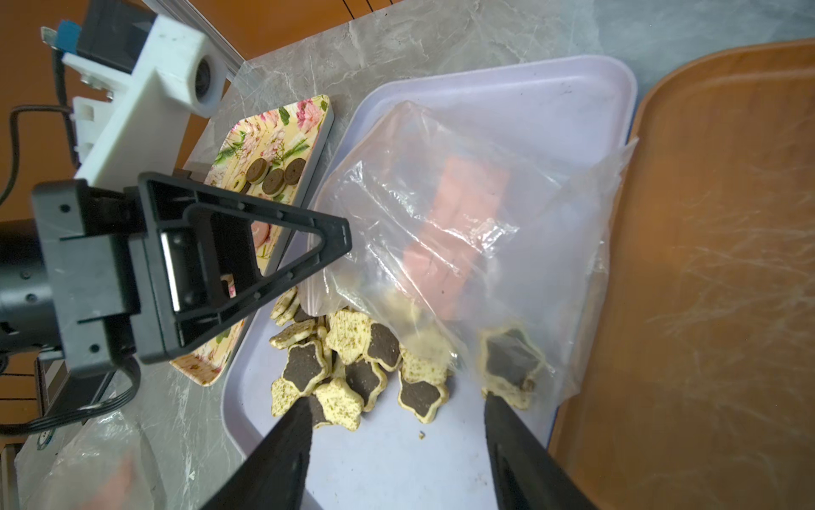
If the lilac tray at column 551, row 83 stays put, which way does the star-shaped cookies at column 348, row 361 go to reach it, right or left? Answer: right
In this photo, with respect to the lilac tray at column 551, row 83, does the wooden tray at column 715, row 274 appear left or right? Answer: right
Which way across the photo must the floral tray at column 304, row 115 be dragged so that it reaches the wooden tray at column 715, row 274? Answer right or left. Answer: right
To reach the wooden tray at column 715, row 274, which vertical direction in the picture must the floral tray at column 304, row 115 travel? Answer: down
